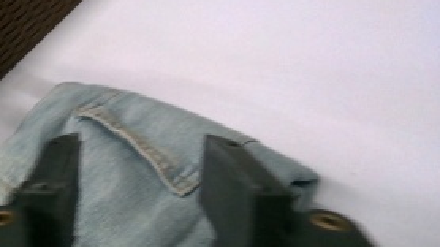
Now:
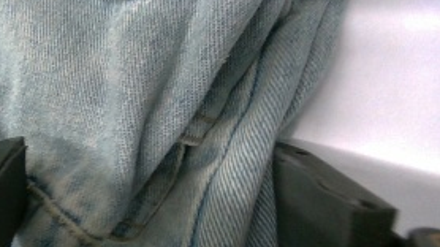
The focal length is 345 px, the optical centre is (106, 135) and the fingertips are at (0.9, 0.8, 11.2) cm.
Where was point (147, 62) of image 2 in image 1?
[169, 228]
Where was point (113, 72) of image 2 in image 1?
[148, 224]
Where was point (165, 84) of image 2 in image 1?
[175, 244]
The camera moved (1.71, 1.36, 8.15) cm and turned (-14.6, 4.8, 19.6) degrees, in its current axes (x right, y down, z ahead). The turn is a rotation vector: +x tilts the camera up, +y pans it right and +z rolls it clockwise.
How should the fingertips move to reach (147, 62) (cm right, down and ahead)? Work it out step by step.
In image 1: (169, 228)
Lens distortion: small
Corrected for the turn = (169, 228) rotated by (14.6, -4.8, -19.6) degrees = (150, 119)
Parallax in y = 119 - 62 = 57 px
Pixels from centre = 119 - 135 = -16 px
Depth = (focal length * move down - pixels from centre * move ahead) / parallax = (345 * 1.36 - (-16) * 8.15) / 57 = (469.2 - (-130.4)) / 57 = 599.6 / 57 = 10.5 cm
Right of the camera = (x - centre x) * depth / focal length = (147 - 106) * 10.5 / 345 = 1.2 cm
Down from the camera = (y - centre y) * depth / focal length = (62 - 135) * 10.5 / 345 = -2.2 cm
From the fingertips = (right, down, depth) - fingertips = (1.2, -2.2, 10.5) - (0.9, 0.8, 11.2) = (0.3, -3.0, -0.7) cm
If I closed now, would that point be between the fingertips? no
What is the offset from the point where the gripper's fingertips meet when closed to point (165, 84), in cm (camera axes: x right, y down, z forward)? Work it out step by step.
In image 1: (175, 244)
Lens distortion: small
Corrected for the turn = (175, 244) rotated by (14.6, -4.8, -19.6) degrees = (160, 131)
Parallax in y = 131 - 84 = 47 px
Pixels from centre = 131 - 135 = -4 px
Depth = (focal length * move down - pixels from centre * move ahead) / parallax = (345 * 1.36 - (-4) * 8.15) / 47 = (469.2 - (-32.6)) / 47 = 501.8 / 47 = 10.7 cm
Right of the camera = (x - centre x) * depth / focal length = (165 - 106) * 10.7 / 345 = 1.8 cm
Down from the camera = (y - centre y) * depth / focal length = (84 - 135) * 10.7 / 345 = -1.6 cm
From the fingertips = (right, down, depth) - fingertips = (1.8, -1.6, 10.7) - (0.9, 0.8, 11.2) = (0.9, -2.4, -0.5) cm
If I closed now, would that point be between the fingertips? no
